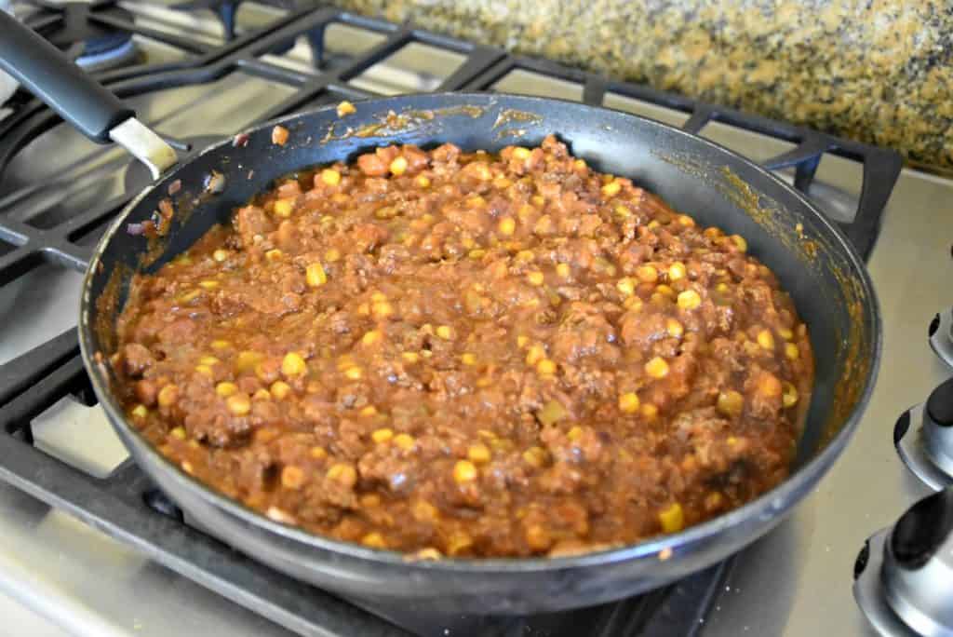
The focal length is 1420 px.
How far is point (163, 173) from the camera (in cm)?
74.4
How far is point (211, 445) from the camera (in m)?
0.638
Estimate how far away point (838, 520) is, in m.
0.652
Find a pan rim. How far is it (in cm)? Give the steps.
Position in the image: (517, 566)
Endpoints: (83, 360), (861, 406)
Span in the image = sqrt((861 - 83)^2 + (406 - 360)^2) = 779 px
Physical span ≈ 30.0 cm
Depth = focal length * physical span / span in the image = 1420 * 30.0 / 779 = 54.7 cm
